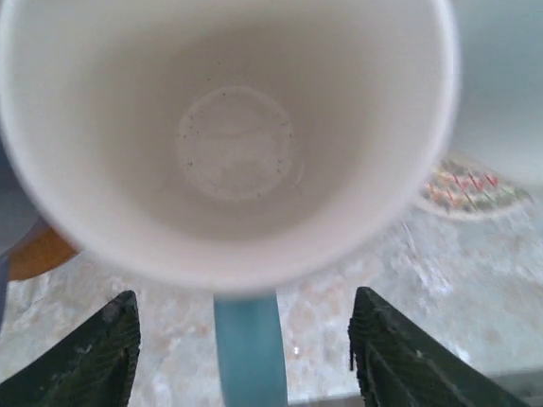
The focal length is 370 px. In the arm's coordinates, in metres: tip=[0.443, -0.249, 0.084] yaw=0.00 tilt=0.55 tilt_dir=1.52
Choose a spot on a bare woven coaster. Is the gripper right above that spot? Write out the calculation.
Bare woven coaster: pixel (463, 191)
Going straight down, the gripper lands at: (239, 263)
Offset right in the image: about 0.101 m
Offset up in the image: about 0.032 m
Image right, in the arm's axes = (cos(yaw), sin(yaw)) = (cos(0.00), sin(0.00)) = (1.000, 0.000)
Image up, in the arm's axes = (-sin(yaw), cos(yaw)) = (0.000, 1.000)
Move = offset right * image right + offset up * image up = 0.101 * (1.000, 0.000) + 0.032 * (0.000, 1.000) = (0.101, 0.032) m
New position = tip + move = (0.443, -0.249) + (0.101, 0.032) = (0.544, -0.217) m
Length of the move = sqrt(0.101^2 + 0.032^2) = 0.106 m
Lined up (within 0.02 m)? 0.106 >= 0.02, so no
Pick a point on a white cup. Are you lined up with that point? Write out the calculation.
White cup: pixel (218, 118)
Going straight down, the gripper lands at: (239, 263)
Offset right in the image: about -0.009 m
Offset up in the image: about 0.066 m
Image right, in the arm's axes = (cos(yaw), sin(yaw)) = (cos(0.00), sin(0.00)) = (1.000, 0.000)
Image up, in the arm's axes = (-sin(yaw), cos(yaw)) = (0.000, 1.000)
Move = offset right * image right + offset up * image up = -0.009 * (1.000, 0.000) + 0.066 * (0.000, 1.000) = (-0.009, 0.066) m
New position = tip + move = (0.443, -0.249) + (-0.009, 0.066) = (0.434, -0.183) m
Length of the move = sqrt((-0.009)^2 + 0.066^2) = 0.067 m
Lined up (within 0.02 m)? 0.067 >= 0.02, so no
